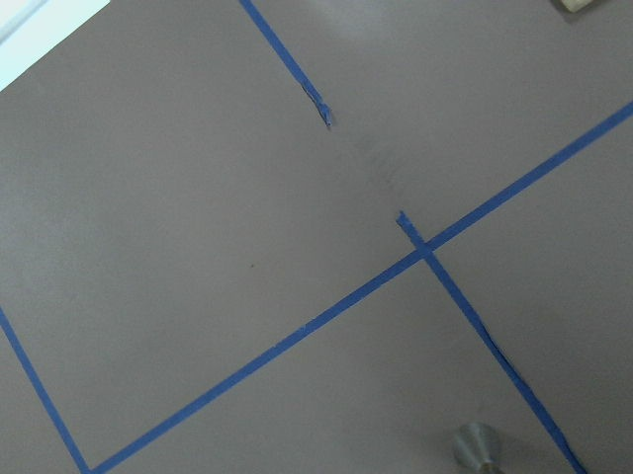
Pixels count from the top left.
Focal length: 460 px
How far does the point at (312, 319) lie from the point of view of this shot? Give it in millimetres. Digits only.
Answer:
433
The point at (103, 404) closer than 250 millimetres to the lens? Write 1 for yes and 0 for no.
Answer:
0
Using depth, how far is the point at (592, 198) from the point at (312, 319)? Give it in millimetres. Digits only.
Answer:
271
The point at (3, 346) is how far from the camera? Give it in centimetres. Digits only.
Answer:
48.4
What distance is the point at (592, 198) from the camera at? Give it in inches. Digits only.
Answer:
15.7
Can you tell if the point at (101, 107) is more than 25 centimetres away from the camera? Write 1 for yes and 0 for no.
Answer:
1
